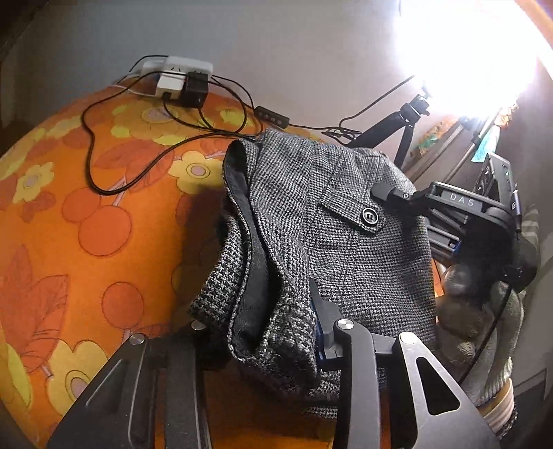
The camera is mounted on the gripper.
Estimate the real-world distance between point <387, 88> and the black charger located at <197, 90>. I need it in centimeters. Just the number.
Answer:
36.6
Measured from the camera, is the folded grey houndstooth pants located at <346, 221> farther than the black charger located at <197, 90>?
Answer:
no
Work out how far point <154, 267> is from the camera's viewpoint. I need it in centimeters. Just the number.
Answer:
13.6
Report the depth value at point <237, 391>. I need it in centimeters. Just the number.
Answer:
10.6
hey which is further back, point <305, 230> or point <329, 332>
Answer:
point <305, 230>
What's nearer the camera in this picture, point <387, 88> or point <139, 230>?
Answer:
point <139, 230>
